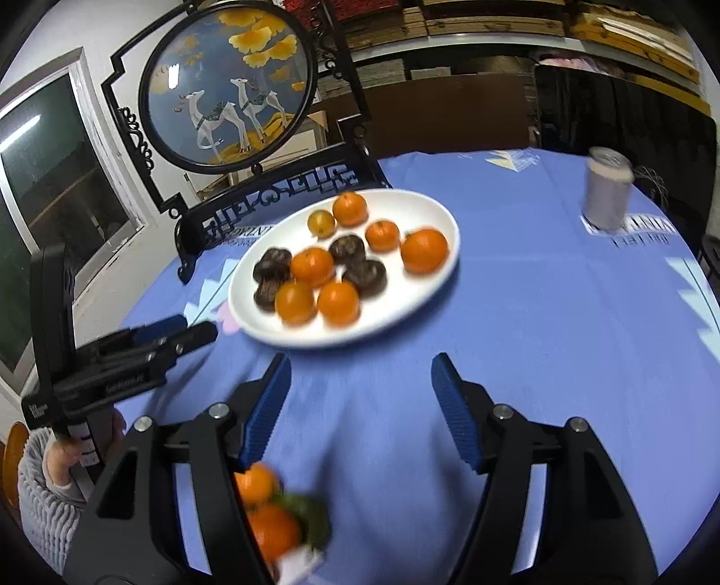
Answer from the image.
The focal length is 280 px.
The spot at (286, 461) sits 0.167 meters from the camera.
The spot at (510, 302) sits 0.217 meters from the camera.
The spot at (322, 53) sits 0.307 meters from the camera.
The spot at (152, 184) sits 0.366 meters from the camera.
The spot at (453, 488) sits 0.127 meters from the camera.
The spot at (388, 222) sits 0.294 meters from the camera.
